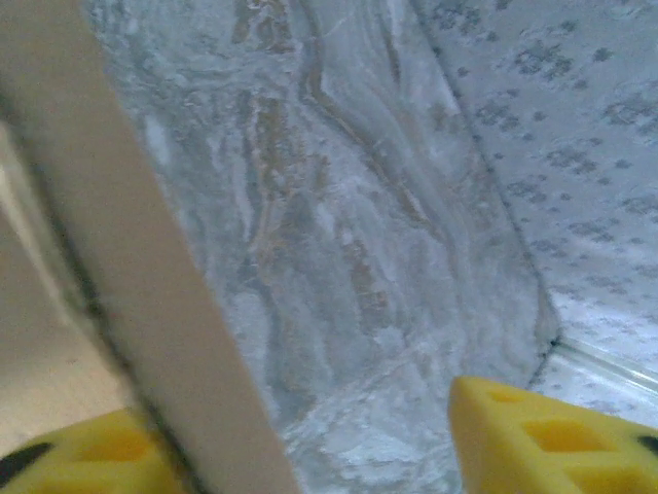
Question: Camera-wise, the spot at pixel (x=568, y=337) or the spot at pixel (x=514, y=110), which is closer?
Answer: Comparing the spot at pixel (x=568, y=337) and the spot at pixel (x=514, y=110), the smaller distance from the camera belongs to the spot at pixel (x=514, y=110).

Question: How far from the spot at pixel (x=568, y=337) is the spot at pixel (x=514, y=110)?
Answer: The actual distance between the spot at pixel (x=514, y=110) and the spot at pixel (x=568, y=337) is close to 536 millimetres.

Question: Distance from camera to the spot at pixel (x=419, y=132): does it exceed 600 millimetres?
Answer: No.

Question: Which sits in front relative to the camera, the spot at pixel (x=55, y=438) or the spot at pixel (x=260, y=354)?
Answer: In this photo, of the spot at pixel (x=55, y=438) and the spot at pixel (x=260, y=354), the one closer to the camera is the spot at pixel (x=55, y=438).

